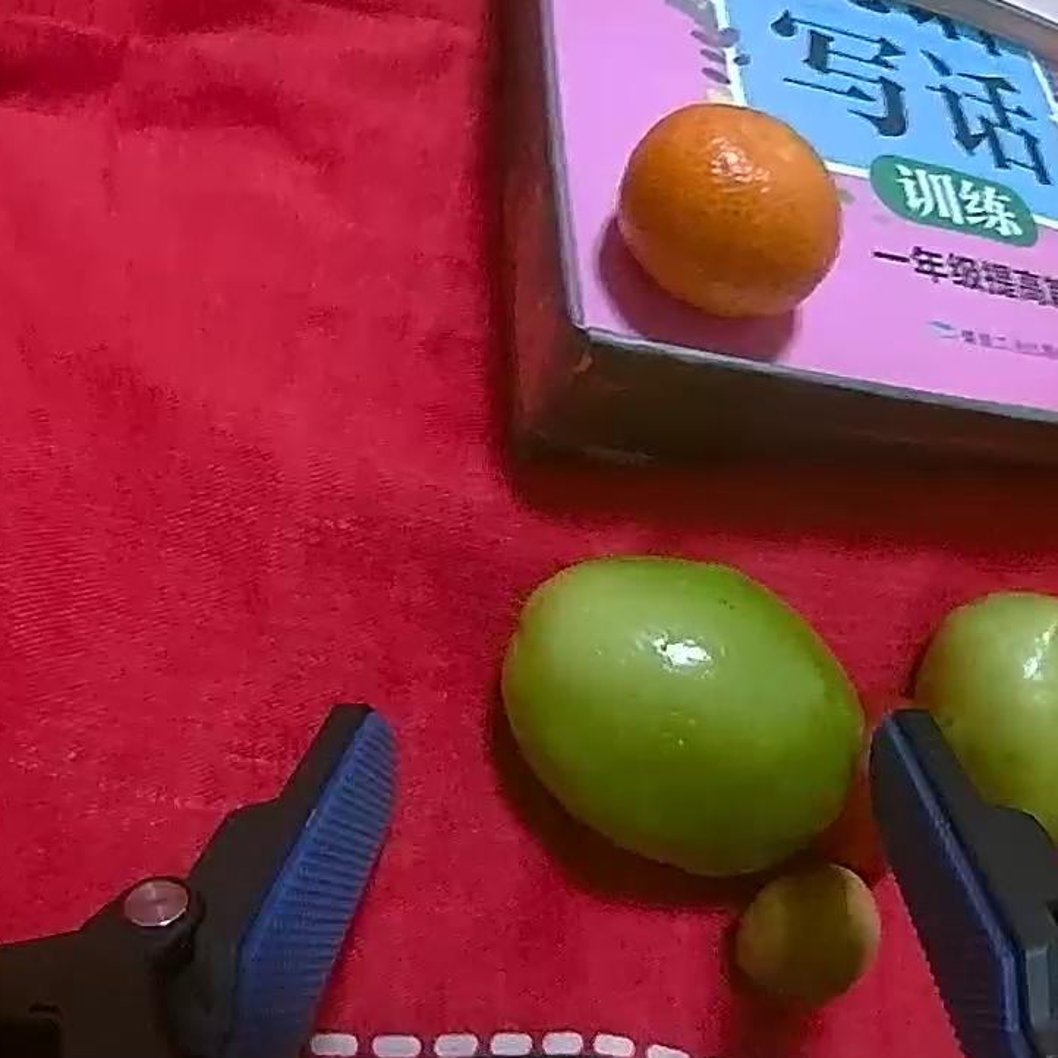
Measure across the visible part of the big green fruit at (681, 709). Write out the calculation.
Physical span ≈ 4.2 cm
Endpoints: (629, 851), (733, 570)
Span in the image = sqrt((733 - 629)^2 + (851 - 570)^2) = 300 px
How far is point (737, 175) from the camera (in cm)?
14.0
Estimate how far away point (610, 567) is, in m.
0.12
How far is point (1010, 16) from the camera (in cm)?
23.8
